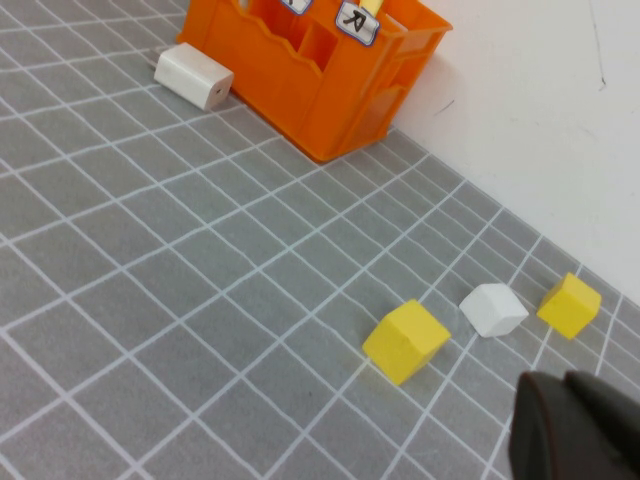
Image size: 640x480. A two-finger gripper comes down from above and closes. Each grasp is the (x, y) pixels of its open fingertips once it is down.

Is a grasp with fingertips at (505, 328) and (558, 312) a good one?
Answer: No

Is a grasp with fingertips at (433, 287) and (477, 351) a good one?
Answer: No

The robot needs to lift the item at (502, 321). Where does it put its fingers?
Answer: [[467, 287], [515, 347]]

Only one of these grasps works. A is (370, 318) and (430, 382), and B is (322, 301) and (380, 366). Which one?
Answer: A

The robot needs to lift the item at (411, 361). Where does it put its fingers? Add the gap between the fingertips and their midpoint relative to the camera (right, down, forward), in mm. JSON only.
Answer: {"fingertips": [[368, 320], [430, 383]], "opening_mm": 57, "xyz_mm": [54, 64, 402]}

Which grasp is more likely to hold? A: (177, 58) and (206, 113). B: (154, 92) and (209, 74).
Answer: A

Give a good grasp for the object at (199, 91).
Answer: [[147, 70], [216, 109]]

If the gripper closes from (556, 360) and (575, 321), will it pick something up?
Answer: No

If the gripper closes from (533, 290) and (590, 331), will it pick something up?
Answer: Yes

